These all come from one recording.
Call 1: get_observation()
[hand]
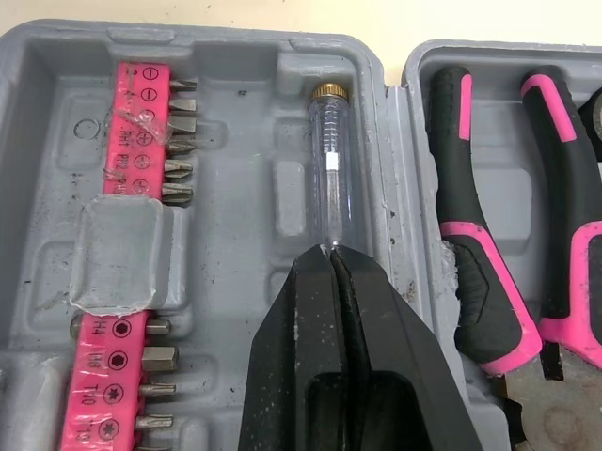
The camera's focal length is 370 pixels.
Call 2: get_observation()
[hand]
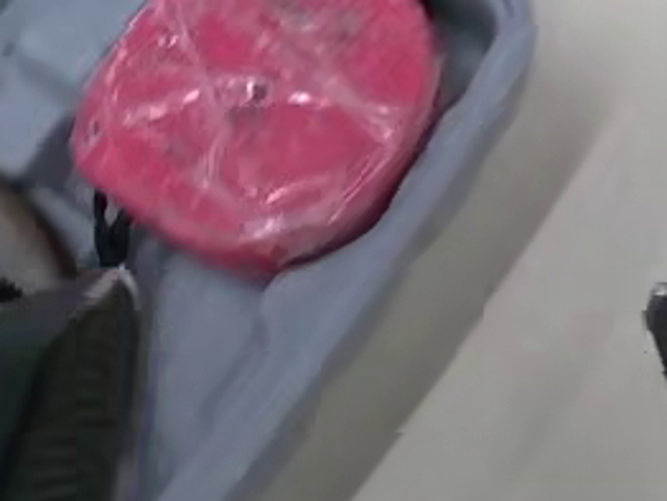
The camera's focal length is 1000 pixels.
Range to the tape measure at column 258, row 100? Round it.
0.17 metres
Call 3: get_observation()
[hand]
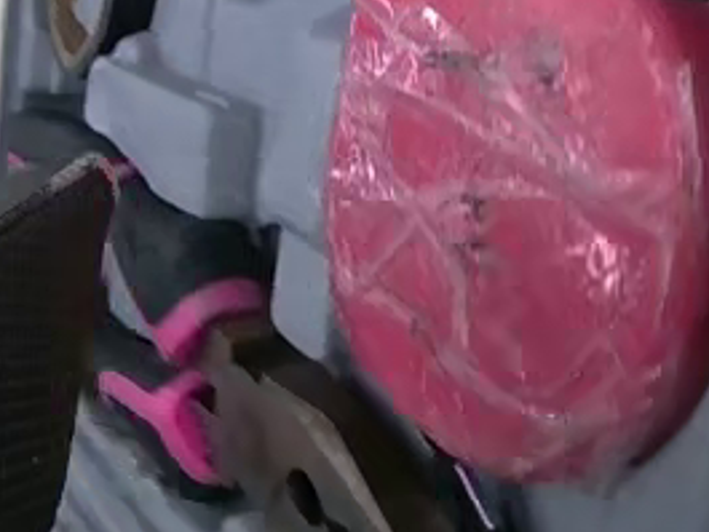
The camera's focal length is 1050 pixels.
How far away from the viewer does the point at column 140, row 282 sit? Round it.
0.16 metres
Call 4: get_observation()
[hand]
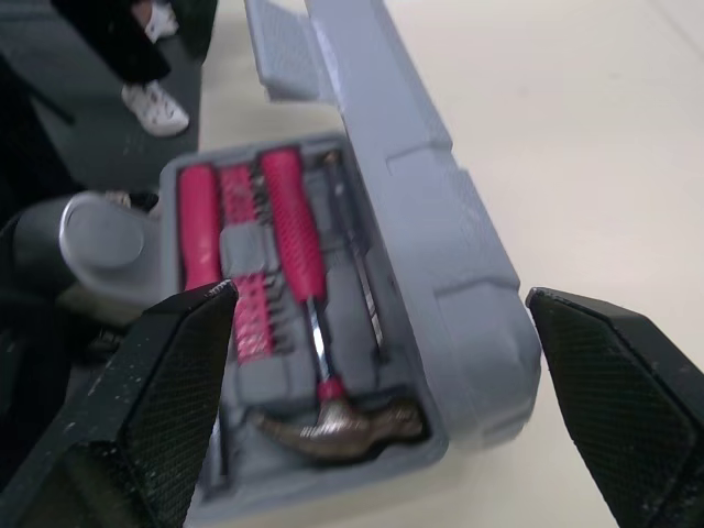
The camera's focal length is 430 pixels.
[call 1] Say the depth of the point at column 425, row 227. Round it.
0.11 metres
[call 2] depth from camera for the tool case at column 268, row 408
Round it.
0.15 metres
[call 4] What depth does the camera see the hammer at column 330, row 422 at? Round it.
0.19 metres
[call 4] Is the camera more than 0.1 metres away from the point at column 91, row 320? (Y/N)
Y
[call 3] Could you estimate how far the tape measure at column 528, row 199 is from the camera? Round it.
0.09 metres
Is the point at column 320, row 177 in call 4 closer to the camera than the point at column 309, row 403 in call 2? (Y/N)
N
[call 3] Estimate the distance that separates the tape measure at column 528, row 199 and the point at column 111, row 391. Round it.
0.11 metres
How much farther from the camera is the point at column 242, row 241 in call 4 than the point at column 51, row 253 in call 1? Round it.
0.13 metres
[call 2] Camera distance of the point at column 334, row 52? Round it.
0.16 metres
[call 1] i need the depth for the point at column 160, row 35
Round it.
0.12 metres
